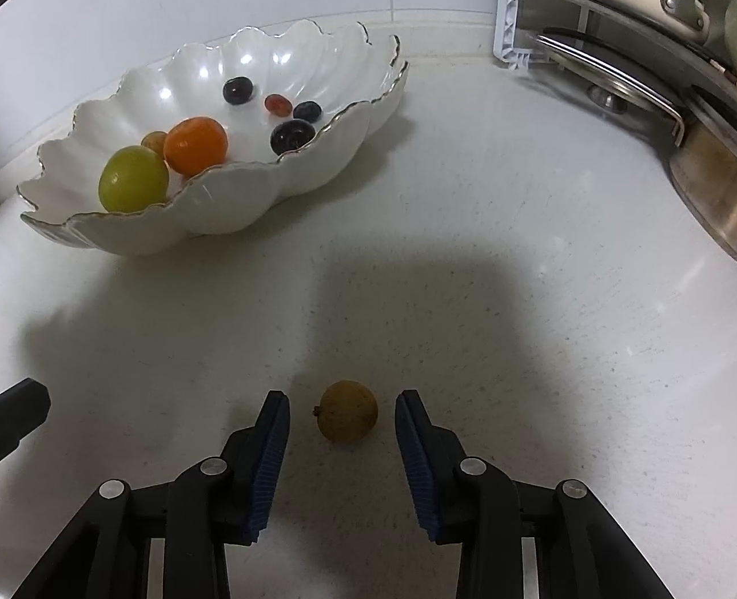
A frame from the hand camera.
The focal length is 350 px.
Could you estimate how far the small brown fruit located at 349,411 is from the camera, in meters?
roughly 0.117 meters
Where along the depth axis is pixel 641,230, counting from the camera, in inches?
roughly 7.4 inches
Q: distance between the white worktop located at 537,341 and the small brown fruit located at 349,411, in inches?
roughly 3.6 inches
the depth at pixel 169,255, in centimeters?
roughly 18.5 centimeters
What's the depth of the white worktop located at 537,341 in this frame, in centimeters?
roughly 14.8 centimeters
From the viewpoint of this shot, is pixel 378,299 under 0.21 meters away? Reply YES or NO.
YES
